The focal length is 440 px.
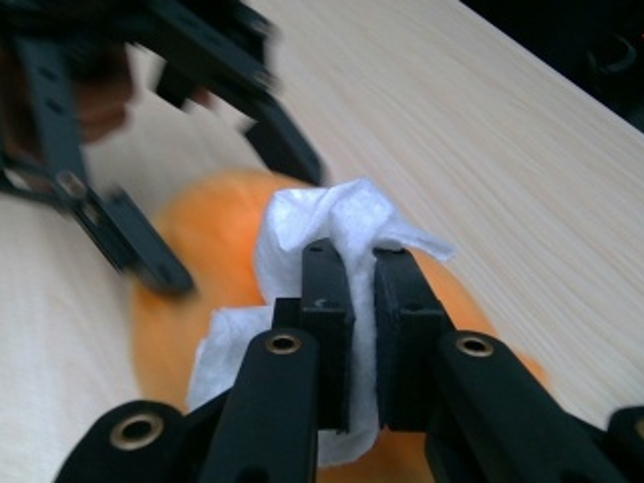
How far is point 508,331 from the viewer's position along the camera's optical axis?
26.2 cm

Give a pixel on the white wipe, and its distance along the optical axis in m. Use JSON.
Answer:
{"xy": [327, 230], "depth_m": 0.106}

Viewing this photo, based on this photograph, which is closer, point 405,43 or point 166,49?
point 166,49

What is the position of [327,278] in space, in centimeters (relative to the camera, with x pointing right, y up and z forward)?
(0.1, -0.7, 8.5)

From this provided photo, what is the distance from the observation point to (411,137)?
360 mm

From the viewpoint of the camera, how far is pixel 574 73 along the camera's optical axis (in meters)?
1.492

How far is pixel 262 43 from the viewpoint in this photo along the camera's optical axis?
171mm

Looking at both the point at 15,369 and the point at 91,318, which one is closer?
the point at 15,369

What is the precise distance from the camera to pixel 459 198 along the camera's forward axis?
0.327 m

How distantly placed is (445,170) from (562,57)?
1410mm

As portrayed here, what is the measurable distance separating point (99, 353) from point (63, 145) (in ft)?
0.387

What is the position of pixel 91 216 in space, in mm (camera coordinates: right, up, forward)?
(-70, 8, 131)

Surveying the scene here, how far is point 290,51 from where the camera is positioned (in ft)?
1.327

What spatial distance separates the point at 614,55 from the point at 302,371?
1920 millimetres

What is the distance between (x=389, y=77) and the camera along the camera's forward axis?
412 millimetres

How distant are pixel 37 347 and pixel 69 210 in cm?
10.8

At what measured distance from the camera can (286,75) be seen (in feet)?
1.243

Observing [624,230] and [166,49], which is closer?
[166,49]
